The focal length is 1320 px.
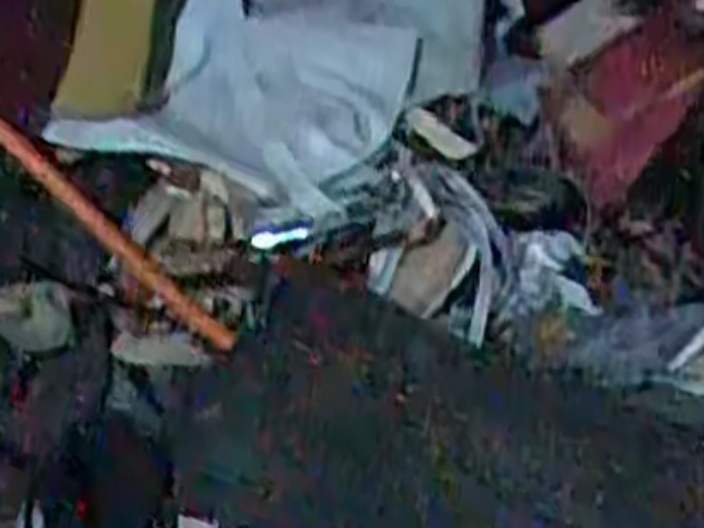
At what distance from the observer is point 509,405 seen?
1.175m

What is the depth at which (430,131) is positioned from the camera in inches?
52.83

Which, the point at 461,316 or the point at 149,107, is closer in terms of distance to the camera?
the point at 461,316

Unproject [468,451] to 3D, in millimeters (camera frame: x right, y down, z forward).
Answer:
(106, 170, 1210)

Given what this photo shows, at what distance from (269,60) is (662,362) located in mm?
474

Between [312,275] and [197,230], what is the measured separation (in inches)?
4.52

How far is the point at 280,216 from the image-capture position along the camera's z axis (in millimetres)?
1249

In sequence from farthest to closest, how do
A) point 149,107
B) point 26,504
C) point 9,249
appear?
point 149,107, point 9,249, point 26,504

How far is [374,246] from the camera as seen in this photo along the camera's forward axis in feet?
4.074

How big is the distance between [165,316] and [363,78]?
0.353m

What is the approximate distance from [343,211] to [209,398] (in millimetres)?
213

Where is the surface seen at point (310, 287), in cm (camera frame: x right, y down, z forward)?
(-3.8, 2.1, 122.7)

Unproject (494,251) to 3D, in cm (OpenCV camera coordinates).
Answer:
(12.8, -1.2, 119.7)

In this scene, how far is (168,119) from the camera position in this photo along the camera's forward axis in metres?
1.334

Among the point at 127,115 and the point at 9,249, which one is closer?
the point at 9,249

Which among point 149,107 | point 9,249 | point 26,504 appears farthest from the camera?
point 149,107

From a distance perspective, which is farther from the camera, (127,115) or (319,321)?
(127,115)

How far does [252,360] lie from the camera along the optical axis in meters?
1.189

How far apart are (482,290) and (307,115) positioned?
286 mm

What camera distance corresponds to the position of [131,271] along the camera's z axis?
114.5cm

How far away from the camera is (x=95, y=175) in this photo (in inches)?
46.62

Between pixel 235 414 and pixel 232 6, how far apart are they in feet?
1.325

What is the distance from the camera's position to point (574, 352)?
3.787ft
